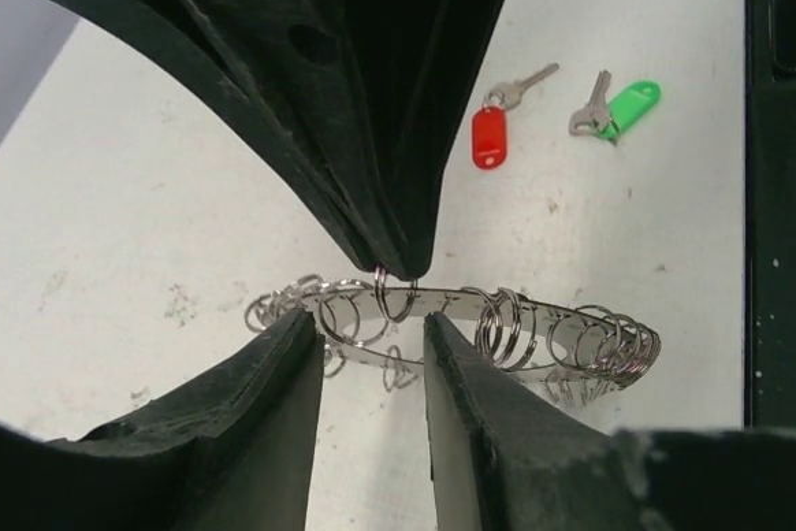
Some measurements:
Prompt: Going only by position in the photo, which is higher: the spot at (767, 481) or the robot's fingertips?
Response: The robot's fingertips

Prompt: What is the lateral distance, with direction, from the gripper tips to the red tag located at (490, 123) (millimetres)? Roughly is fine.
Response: Right 70 millimetres

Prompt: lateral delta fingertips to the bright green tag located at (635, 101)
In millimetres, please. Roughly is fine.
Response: Right 151 millimetres

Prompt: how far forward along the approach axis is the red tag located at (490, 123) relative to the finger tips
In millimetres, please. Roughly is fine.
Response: 231 millimetres

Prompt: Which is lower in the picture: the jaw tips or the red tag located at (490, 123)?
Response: The jaw tips

